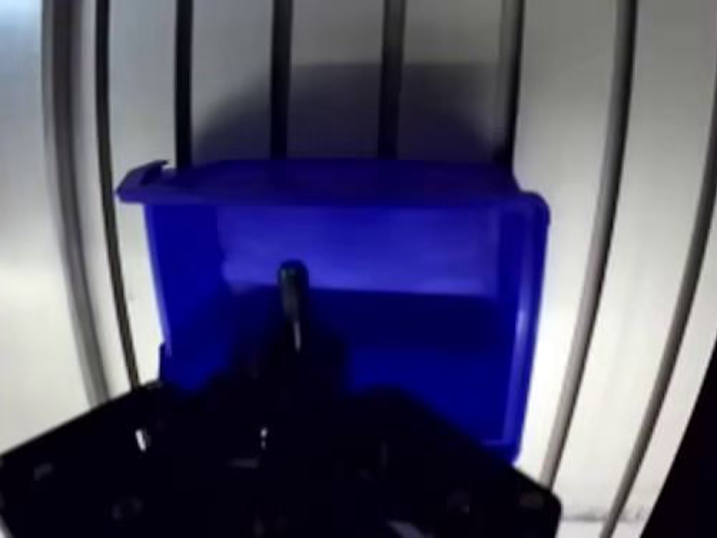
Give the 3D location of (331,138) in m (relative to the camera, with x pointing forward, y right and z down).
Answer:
(0.240, -0.012, -0.058)

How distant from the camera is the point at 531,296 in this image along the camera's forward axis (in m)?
0.173

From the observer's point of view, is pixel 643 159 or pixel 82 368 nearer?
pixel 643 159

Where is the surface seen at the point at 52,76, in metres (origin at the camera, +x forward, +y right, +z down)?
(0.243, -0.162, -0.101)

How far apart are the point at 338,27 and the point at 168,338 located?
0.161 meters

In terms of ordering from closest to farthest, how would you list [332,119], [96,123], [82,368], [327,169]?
[327,169] < [332,119] < [96,123] < [82,368]

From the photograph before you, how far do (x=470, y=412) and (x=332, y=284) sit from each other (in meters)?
0.089

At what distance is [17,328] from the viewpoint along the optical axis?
30.5 cm

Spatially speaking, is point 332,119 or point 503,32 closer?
point 503,32

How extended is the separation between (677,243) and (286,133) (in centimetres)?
18.9

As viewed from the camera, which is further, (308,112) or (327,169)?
(308,112)

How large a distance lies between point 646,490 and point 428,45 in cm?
27.2

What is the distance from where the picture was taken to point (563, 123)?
0.715ft

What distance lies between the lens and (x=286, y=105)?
24.3 cm

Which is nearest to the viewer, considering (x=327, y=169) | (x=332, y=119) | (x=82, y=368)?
(x=327, y=169)

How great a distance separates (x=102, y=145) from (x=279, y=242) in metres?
0.113

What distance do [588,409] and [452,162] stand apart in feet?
0.483

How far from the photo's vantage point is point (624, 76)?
0.210 metres

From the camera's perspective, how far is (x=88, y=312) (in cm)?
29.9

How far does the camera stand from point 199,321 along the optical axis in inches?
10.25

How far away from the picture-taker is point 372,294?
0.847 ft

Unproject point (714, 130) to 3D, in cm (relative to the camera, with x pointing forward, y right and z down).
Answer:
(20.8, 16.2, -6.5)

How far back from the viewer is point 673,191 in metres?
0.216
